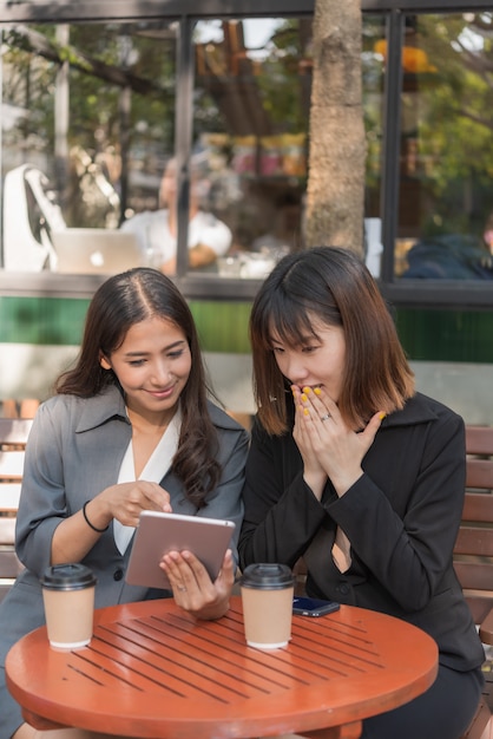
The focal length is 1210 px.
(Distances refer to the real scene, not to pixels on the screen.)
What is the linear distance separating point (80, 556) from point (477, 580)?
116 cm

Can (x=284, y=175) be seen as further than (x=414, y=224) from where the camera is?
Yes

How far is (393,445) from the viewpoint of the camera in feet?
9.24

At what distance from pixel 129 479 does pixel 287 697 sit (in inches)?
41.8

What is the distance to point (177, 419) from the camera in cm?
309

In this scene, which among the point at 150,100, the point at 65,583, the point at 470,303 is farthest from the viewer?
the point at 150,100

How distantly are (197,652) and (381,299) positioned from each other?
3.03 ft

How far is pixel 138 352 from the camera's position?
9.73ft

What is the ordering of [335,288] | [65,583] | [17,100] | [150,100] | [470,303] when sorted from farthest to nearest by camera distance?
[150,100] > [17,100] > [470,303] > [335,288] > [65,583]

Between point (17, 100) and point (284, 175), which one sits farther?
point (284, 175)

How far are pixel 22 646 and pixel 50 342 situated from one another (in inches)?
153

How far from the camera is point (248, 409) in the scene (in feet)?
19.6

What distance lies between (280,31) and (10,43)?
5.46 ft

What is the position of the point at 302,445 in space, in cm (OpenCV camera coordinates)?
(13, 17, 277)

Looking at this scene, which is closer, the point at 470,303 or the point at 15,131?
the point at 470,303

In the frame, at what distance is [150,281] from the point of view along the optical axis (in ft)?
9.99

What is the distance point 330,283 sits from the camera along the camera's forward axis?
108 inches

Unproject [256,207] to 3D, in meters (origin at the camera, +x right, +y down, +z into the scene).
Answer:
(0.08, -1.31, 9.77)

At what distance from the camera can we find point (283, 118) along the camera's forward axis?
970 centimetres

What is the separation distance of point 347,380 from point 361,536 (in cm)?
35

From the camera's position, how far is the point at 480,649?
2.75m

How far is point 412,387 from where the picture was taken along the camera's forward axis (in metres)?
2.85

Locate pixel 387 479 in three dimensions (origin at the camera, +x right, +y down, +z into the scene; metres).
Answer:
(0.33, 0.26, 2.81)
